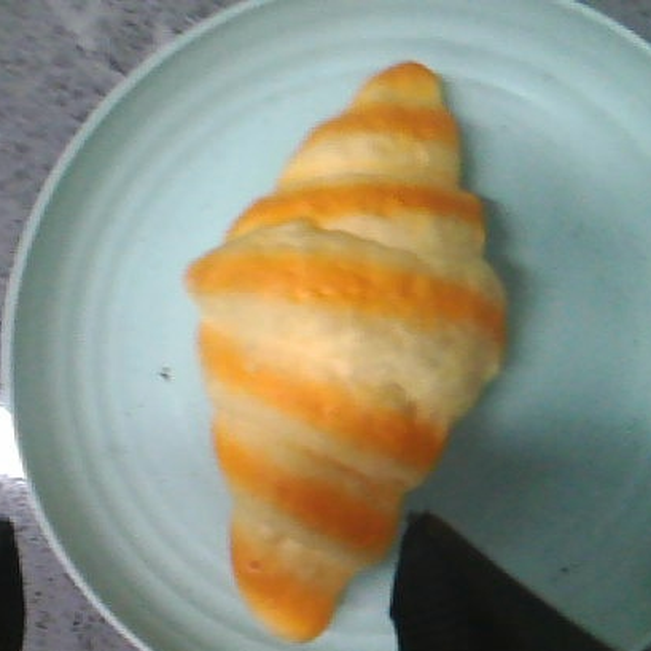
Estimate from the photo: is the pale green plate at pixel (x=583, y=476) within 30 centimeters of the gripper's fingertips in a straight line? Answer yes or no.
Yes
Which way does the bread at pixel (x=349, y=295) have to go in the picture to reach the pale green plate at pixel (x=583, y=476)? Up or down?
Down
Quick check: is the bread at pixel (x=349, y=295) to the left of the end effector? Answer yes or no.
No
